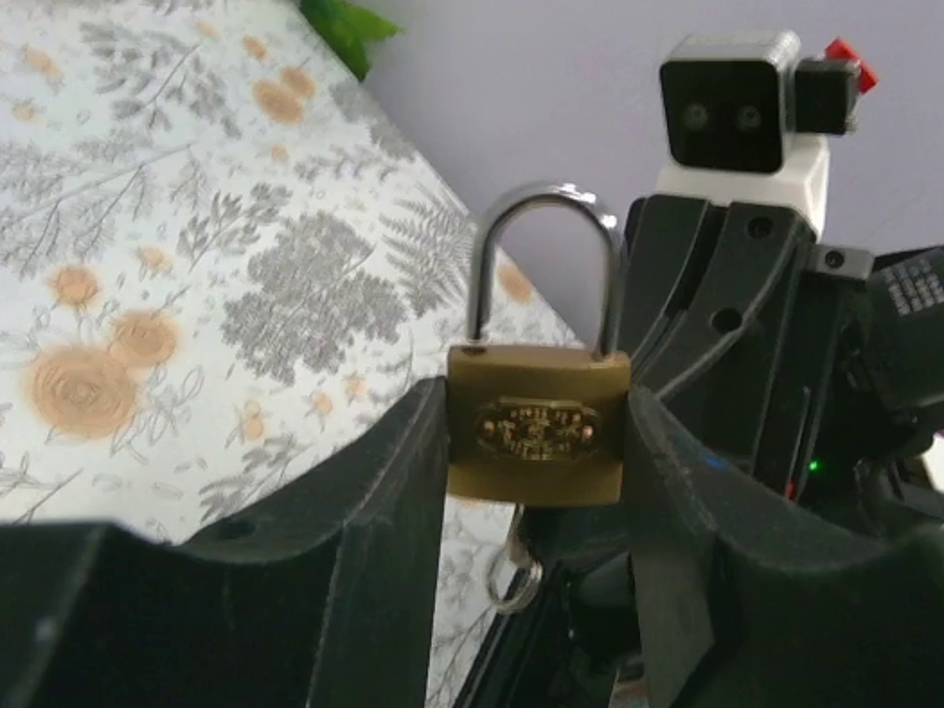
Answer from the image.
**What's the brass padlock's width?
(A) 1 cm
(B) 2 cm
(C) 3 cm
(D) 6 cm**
(C) 3 cm

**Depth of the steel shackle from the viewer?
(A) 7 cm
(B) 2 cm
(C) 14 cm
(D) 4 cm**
(C) 14 cm

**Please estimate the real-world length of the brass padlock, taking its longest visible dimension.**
6 cm

